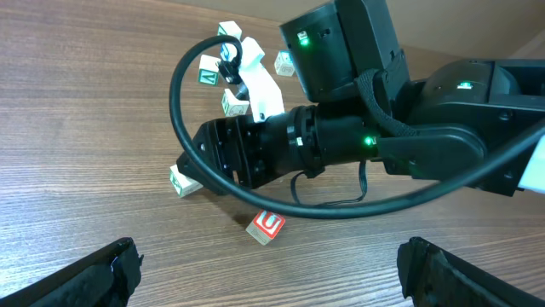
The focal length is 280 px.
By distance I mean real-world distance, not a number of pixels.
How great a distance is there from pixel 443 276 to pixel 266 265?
0.863ft

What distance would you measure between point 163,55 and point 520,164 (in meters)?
0.444

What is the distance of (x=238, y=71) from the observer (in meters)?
0.260

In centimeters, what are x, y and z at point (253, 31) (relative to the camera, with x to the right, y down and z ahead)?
(-3.9, -23.7, 53.6)

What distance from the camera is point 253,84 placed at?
0.253 meters

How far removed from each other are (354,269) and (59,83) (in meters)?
0.442

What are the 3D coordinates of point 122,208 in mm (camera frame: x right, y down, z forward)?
(-163, 58, 295)

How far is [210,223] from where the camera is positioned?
0.318m

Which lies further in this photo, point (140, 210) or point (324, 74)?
point (140, 210)

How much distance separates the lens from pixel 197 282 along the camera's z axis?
0.926 feet

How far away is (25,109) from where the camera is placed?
316mm

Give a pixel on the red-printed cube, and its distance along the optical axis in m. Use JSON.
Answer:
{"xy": [266, 226], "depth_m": 0.309}

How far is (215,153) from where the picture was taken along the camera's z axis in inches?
9.25

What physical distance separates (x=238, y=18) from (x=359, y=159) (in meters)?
0.448

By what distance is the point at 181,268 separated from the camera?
28.5 cm

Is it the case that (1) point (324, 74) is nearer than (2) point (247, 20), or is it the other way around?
(1) point (324, 74)

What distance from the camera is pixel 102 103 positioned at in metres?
0.352

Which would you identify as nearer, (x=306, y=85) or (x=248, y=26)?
(x=306, y=85)
